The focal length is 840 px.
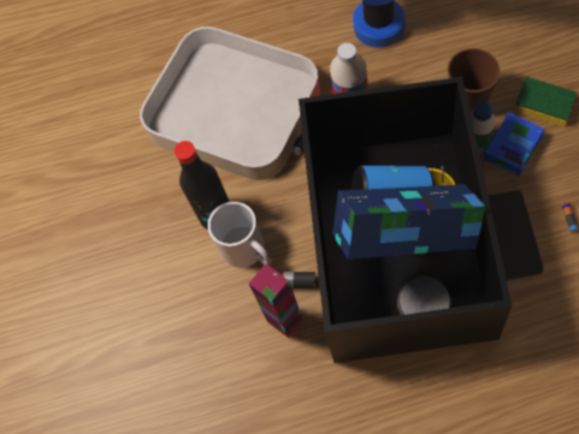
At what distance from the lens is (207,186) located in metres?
1.297

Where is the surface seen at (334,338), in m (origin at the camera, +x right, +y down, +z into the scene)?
(0.063, 0.171, 1.189)

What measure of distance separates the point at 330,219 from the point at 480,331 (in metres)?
0.322

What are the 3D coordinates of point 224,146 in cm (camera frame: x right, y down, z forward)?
(-11.3, -12.5, 149.0)

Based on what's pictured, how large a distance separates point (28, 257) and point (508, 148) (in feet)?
2.705

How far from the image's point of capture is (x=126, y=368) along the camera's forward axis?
1350 mm

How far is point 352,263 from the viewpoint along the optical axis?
53.96 inches

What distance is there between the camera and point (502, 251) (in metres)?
1.341

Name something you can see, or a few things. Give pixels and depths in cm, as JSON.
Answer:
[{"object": "mug", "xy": [235, 229], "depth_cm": 142.1}, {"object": "cup", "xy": [474, 73], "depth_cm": 144.5}, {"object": "bottle", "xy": [199, 183], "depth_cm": 128.5}, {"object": "box", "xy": [276, 299], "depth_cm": 118.2}]

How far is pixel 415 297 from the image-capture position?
1.297 metres

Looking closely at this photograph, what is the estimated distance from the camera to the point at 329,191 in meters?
1.429

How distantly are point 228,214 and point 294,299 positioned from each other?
0.668 ft

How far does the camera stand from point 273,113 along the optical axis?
150.6 centimetres

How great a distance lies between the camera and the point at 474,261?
52.98 inches
